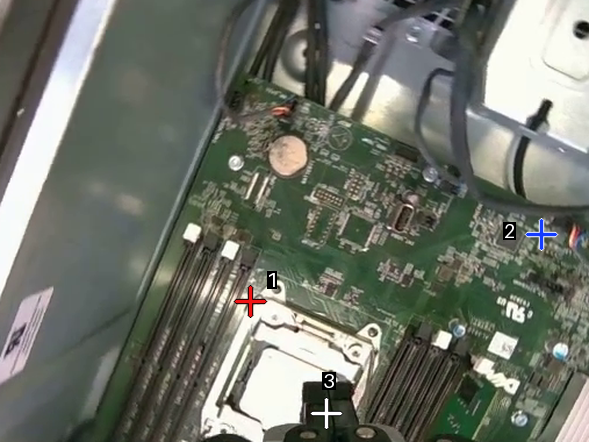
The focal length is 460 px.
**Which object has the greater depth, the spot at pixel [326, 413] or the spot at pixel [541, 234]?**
spot at pixel [541, 234]

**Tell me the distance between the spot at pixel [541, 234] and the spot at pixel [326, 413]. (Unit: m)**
0.167

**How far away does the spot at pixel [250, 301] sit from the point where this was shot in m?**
0.243

